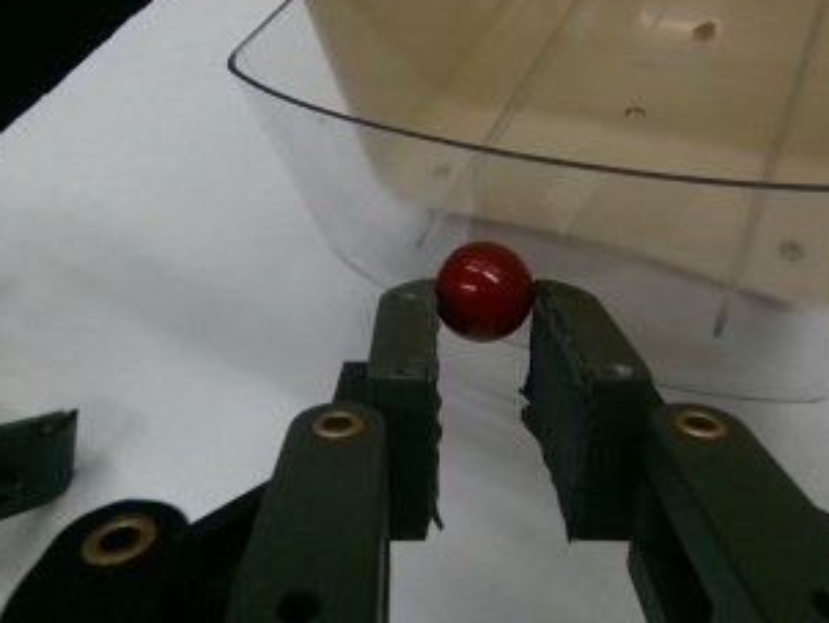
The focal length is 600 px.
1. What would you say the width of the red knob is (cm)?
1.6 centimetres.
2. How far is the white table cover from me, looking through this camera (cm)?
22.0 centimetres.
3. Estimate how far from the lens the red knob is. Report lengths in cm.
9.7 centimetres.
